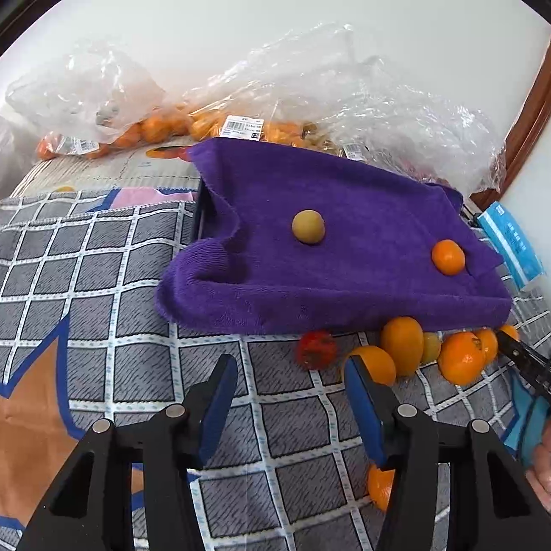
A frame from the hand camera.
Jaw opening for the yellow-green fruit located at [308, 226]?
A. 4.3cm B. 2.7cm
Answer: B
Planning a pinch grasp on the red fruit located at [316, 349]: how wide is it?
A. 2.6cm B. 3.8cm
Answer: A
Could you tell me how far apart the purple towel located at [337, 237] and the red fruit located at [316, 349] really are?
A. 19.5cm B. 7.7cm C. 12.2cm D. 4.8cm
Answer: C
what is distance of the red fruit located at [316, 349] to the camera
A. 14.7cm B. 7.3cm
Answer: A
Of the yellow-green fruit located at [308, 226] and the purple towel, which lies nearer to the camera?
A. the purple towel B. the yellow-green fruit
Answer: B
